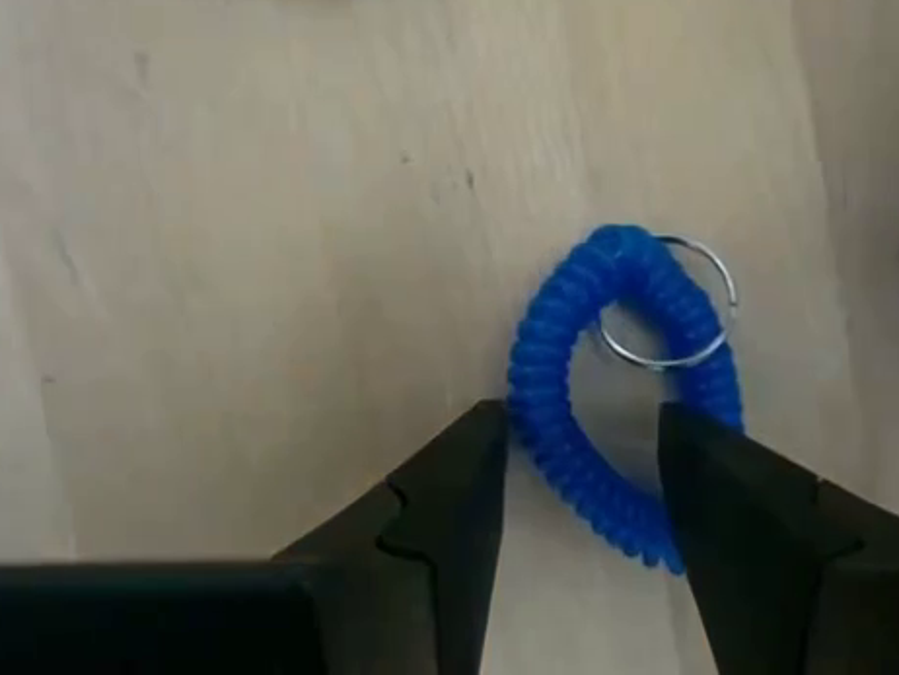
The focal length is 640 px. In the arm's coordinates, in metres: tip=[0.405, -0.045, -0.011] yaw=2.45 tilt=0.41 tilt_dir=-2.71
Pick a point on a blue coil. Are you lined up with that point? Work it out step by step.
Blue coil: pixel (619, 267)
Going straight down, the gripper lands at: (590, 430)
Offset right in the picture ≈ 0.004 m
Offset up in the picture ≈ 0.028 m
Picture right, in the arm's axes = (cos(yaw), sin(yaw)) = (cos(2.45), sin(2.45)) = (-0.770, 0.638)
Picture up, in the arm's axes = (-sin(yaw), cos(yaw)) = (-0.638, -0.770)
Move = offset right · picture right + offset up · picture up = 0.004 · (-0.770, 0.638) + 0.028 · (-0.638, -0.770) = (-0.021, -0.019) m
Goal = tip + move = (0.405, -0.045) + (-0.021, -0.019) = (0.384, -0.064) m
Distance to move = √((-0.021)² + (-0.019)²) = 0.028 m
Lined up (within 0.02 m)? 0.028 ≥ 0.02, so no
